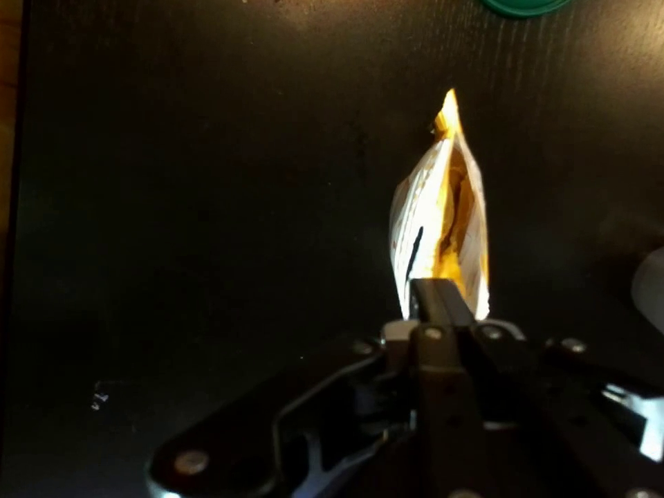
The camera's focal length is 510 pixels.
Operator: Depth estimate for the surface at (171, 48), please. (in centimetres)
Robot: Roughly 33.7 cm.
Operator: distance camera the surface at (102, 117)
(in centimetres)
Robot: Roughly 35.0 cm.
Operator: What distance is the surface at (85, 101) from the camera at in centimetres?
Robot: Roughly 34.8 cm.
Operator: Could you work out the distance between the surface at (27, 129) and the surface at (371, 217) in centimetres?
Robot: Roughly 24.4 cm.
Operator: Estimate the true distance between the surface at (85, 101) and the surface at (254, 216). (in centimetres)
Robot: Roughly 13.6 cm.
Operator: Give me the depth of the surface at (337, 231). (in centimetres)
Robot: Roughly 36.0 cm.
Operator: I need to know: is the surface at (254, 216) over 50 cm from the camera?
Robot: No.
